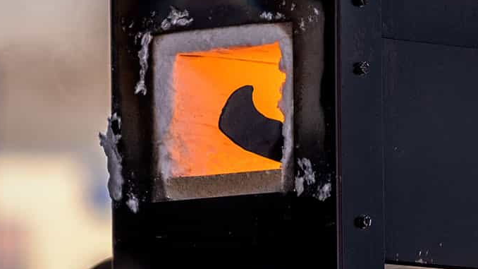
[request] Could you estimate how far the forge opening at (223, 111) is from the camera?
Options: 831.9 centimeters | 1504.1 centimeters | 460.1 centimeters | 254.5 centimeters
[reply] 254.5 centimeters
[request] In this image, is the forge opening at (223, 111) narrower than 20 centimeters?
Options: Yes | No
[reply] Yes
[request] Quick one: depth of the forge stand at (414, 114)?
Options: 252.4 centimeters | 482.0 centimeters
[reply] 252.4 centimeters
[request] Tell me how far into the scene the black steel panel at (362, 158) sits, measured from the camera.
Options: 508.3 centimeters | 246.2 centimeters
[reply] 246.2 centimeters
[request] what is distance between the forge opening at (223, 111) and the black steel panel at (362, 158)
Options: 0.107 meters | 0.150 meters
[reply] 0.150 meters
